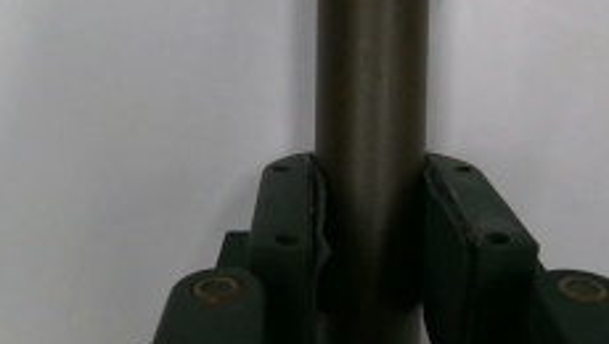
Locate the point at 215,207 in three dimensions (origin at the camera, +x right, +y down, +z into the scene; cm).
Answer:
(-1.7, 0.7, 11.2)

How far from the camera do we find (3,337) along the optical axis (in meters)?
0.115

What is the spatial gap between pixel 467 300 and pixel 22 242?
8.6 cm

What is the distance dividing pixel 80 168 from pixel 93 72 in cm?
1.8

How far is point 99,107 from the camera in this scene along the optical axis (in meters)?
0.110

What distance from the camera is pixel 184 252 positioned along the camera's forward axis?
11.3 centimetres

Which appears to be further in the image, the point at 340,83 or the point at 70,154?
the point at 70,154

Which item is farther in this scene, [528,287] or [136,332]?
[136,332]

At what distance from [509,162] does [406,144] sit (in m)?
0.031

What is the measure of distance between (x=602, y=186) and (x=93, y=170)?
0.098m

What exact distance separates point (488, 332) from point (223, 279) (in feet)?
0.113

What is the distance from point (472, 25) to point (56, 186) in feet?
0.277

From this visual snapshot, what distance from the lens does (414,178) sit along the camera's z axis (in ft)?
0.297

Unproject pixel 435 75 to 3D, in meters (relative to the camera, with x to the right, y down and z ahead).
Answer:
(0.025, -0.018, 0.108)

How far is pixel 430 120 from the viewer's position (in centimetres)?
10.9

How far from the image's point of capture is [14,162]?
4.40 inches

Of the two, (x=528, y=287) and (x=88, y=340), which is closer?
(x=528, y=287)

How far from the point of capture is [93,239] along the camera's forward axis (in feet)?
0.370

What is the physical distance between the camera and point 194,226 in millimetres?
112

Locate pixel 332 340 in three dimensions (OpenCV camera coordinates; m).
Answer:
(0.005, 0.027, 0.092)

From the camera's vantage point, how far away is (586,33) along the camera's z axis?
0.107 meters
